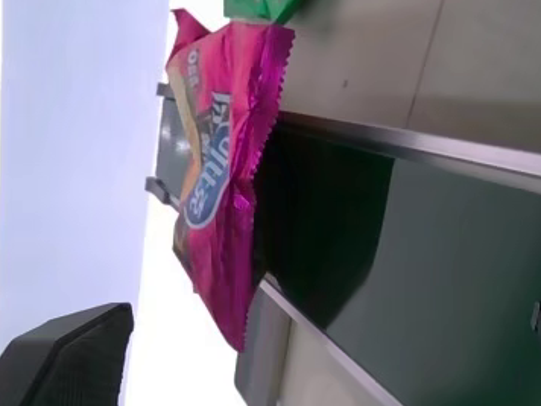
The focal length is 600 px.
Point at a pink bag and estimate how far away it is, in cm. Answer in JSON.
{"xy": [225, 72], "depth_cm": 29.5}
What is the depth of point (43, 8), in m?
0.77
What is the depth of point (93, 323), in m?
0.09
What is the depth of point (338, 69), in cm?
41.2
